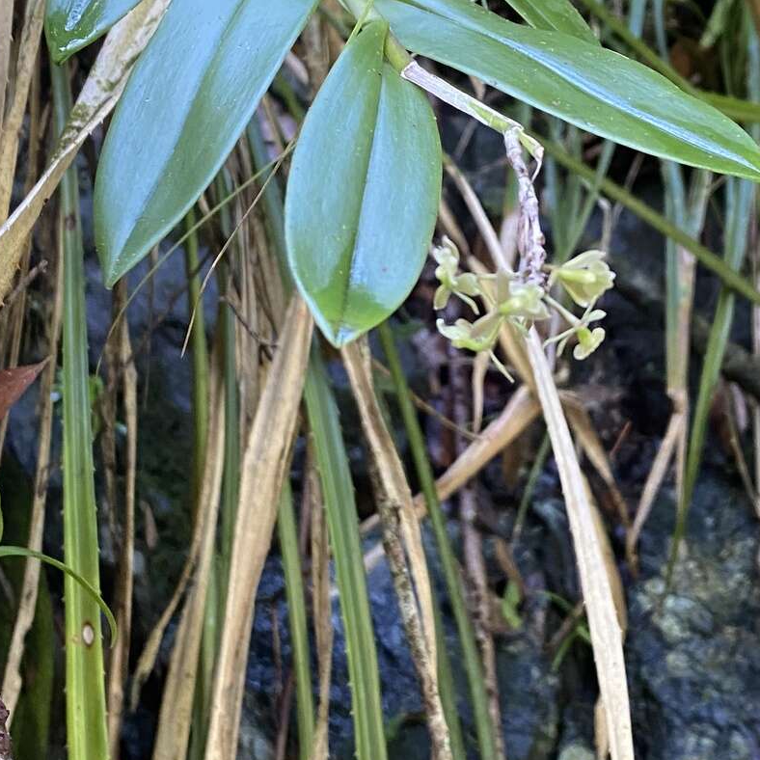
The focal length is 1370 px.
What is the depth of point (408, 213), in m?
0.267
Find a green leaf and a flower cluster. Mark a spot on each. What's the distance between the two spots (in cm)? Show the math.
Green leaf: at (568, 80), depth ≈ 28.0 cm
Flower cluster: at (523, 301), depth ≈ 27.3 cm
Gap across the image ≈ 4.6 cm
Depth gap = 28.0 - 27.3 = 0.7 cm
Distance = √(gap across the image² + depth gap²) = √(4.6² + 0.7²) = 4.7 cm
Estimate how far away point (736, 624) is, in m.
0.650
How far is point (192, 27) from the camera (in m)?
0.287
